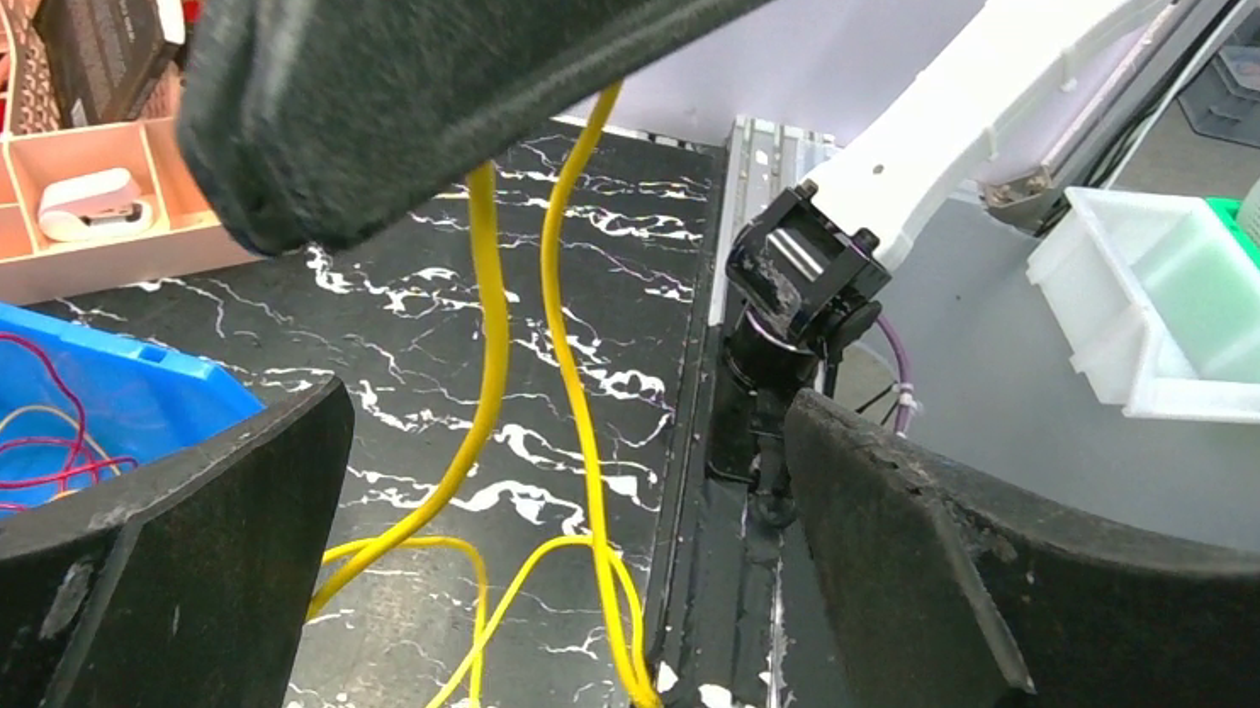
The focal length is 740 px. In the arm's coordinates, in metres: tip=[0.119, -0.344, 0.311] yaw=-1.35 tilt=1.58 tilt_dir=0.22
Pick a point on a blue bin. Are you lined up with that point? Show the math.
Blue bin: pixel (165, 399)
Going straight down, the gripper lands at: (562, 405)
Error right in the picture ~ -0.183 m
Error up in the picture ~ 0.130 m
Picture right, in the arm's axes = (cos(yaw), sin(yaw)) = (cos(-1.35), sin(-1.35)) = (0.219, -0.976)
Picture up, in the arm's axes = (-sin(yaw), cos(yaw)) = (0.976, 0.219)
Move = error right * picture right + error up * picture up = -0.183 * (0.219, -0.976) + 0.130 * (0.976, 0.219) = (0.087, 0.207) m
New position = tip + move = (0.119, -0.344) + (0.087, 0.207) = (0.206, -0.137) m
Length of the move = sqrt(0.087**2 + 0.207**2) = 0.225 m
Lined up (within 0.02 m)? 0.225 >= 0.02, so no
